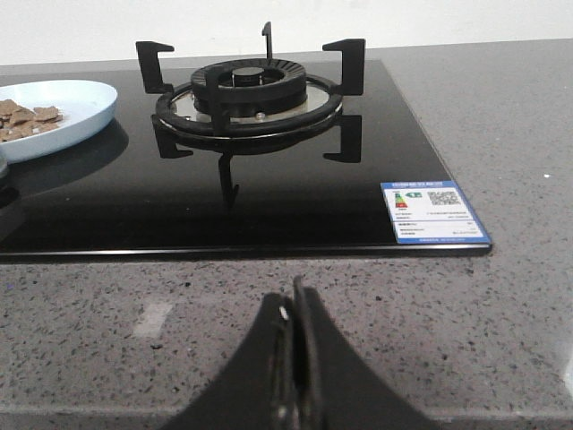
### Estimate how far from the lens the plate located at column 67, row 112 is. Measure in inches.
17.1 inches.

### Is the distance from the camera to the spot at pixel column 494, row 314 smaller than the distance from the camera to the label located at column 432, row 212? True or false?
True.

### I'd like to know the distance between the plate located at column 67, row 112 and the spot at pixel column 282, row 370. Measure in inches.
17.0 inches.

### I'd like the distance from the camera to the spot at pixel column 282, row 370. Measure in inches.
3.1 inches.

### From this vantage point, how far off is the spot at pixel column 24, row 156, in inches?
13.0 inches.

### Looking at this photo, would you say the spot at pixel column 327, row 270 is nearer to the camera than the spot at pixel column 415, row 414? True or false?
False.

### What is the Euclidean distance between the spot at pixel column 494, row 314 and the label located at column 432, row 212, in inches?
2.8 inches.

